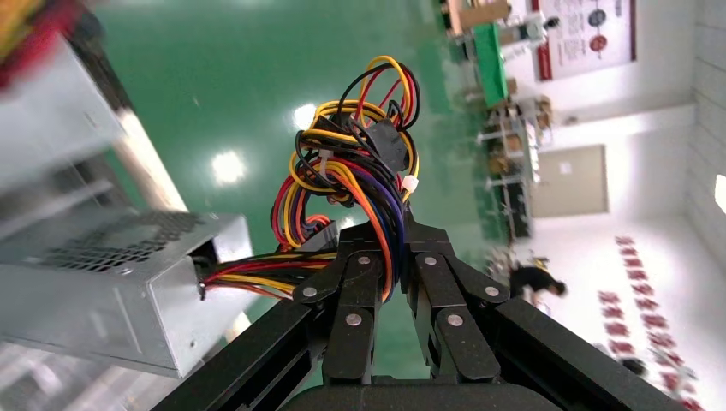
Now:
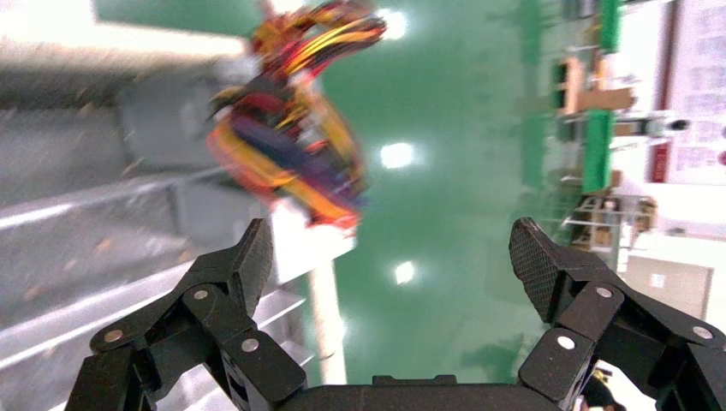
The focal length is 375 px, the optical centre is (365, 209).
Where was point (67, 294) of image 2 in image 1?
out of view
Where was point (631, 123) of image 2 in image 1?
[513, 31]
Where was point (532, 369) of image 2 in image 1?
on the gripper
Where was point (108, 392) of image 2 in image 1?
on the gripper
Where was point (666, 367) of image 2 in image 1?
on the gripper
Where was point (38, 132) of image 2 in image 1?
out of view
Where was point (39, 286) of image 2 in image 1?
out of view
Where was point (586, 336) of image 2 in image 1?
on the gripper
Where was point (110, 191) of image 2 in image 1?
out of view
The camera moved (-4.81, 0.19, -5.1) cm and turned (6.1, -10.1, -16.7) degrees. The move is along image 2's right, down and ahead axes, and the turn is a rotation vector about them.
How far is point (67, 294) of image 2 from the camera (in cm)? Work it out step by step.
In image 1: out of view, so can't triangulate
Depth ≈ 28.2 cm
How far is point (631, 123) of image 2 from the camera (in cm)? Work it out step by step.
In image 1: (513, 31)
Lens distortion: small
With the camera's turn undone = (513, 31) rotated by (-6.1, 10.1, 16.7) degrees = (631, 124)
Parallax in y = 124 − 123 = 1 px, too small to triangulate
Depth ≈ 490.5 cm
